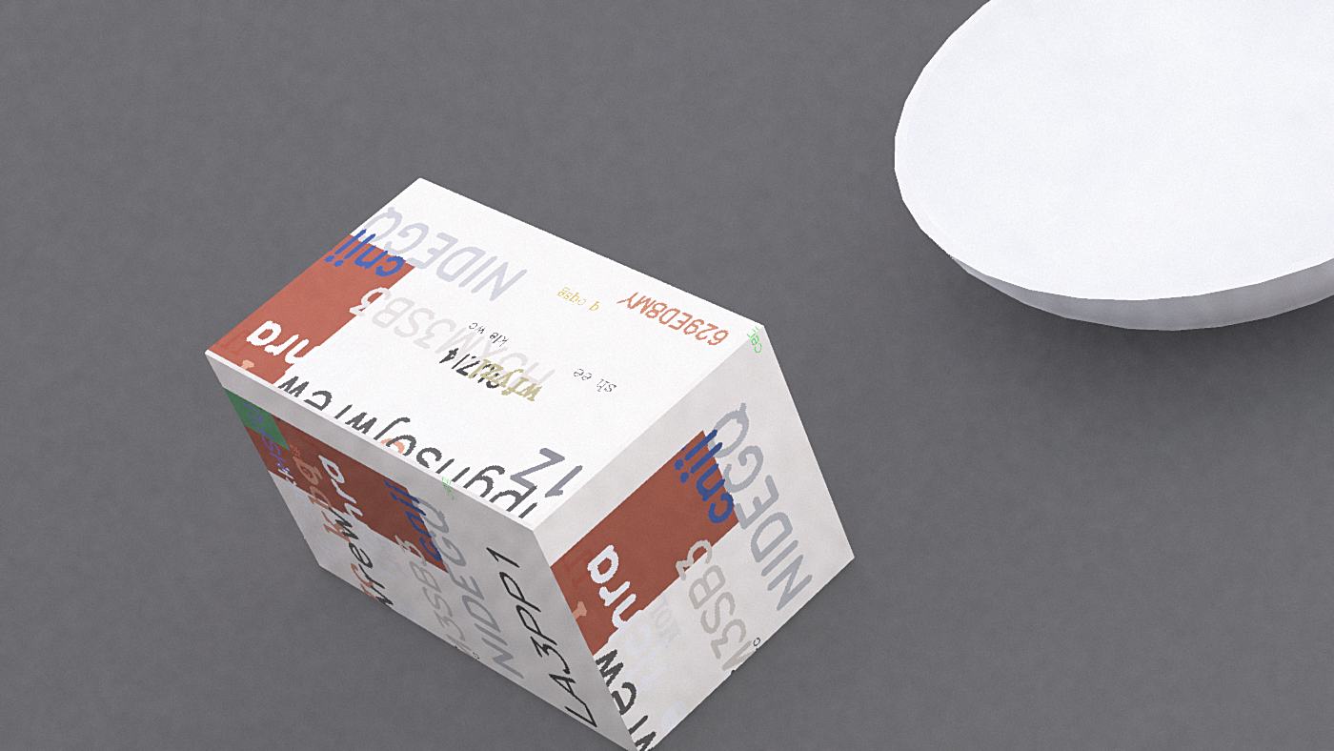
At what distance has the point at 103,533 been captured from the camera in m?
0.81

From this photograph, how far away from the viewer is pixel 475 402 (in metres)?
0.68

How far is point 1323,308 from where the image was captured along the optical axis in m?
0.72

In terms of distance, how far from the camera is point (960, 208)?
761 mm

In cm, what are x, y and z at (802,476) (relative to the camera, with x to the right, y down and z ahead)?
(3.0, 2.2, 68.9)

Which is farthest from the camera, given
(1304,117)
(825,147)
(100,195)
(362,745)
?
(100,195)

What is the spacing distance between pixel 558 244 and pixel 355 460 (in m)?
0.07

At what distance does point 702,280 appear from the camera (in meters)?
0.81

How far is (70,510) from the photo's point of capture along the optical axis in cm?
82.1

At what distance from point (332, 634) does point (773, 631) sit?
0.382 ft

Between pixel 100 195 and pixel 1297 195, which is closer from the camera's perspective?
pixel 1297 195

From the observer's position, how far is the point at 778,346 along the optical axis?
77.8cm

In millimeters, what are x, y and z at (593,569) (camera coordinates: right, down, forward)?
(-16, 41, 655)

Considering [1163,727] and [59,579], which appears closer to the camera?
[1163,727]

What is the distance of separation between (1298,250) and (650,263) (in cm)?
17.6

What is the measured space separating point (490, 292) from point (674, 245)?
0.13 meters

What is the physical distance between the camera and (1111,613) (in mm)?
672

